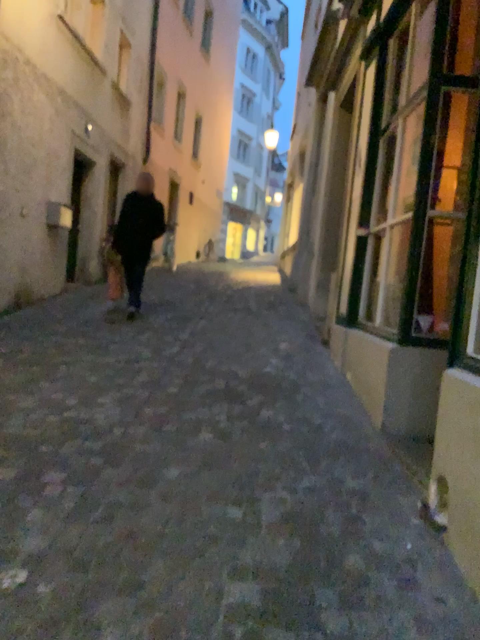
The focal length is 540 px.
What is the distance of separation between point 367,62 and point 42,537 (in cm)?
426

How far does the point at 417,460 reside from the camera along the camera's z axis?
2.78 metres

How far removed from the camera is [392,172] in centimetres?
419

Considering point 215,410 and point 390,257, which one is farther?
point 390,257

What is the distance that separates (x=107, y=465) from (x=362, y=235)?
9.16 ft

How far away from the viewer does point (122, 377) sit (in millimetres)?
4043

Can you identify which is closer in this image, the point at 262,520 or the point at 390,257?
the point at 262,520

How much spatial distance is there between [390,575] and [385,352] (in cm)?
172

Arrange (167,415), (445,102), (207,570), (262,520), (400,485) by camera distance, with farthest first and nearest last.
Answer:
(445,102), (167,415), (400,485), (262,520), (207,570)

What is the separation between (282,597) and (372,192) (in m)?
3.34

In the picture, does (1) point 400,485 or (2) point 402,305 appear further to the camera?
(2) point 402,305

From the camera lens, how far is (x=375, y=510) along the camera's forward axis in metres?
2.34

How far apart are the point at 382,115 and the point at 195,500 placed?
326cm

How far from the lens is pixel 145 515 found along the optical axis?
2221 millimetres

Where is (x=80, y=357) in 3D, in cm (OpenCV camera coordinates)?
(-131, 37, 445)

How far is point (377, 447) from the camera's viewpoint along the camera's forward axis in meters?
3.05

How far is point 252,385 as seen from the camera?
403 centimetres

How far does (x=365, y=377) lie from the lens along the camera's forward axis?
3.75 metres

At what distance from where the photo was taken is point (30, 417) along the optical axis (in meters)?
3.15

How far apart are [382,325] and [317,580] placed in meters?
2.24

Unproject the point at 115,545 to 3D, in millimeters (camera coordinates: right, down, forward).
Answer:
(-463, 865, 2006)

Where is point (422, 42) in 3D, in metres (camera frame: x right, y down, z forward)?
(1.27, -1.87, 3.71)

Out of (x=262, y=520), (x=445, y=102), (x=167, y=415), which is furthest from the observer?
(x=445, y=102)
